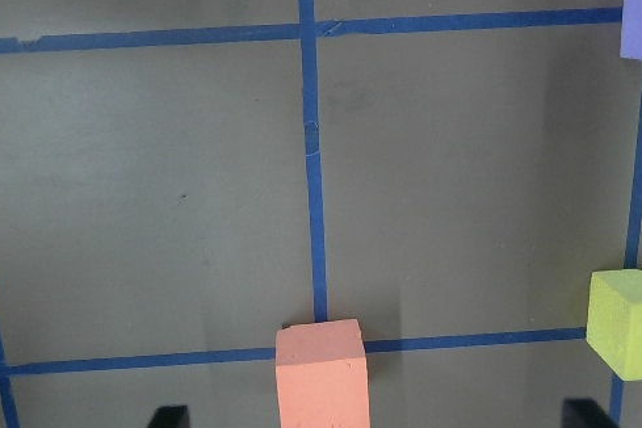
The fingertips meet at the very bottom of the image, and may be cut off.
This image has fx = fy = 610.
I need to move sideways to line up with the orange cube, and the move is 16mm to the left.
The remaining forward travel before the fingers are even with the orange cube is 238mm.
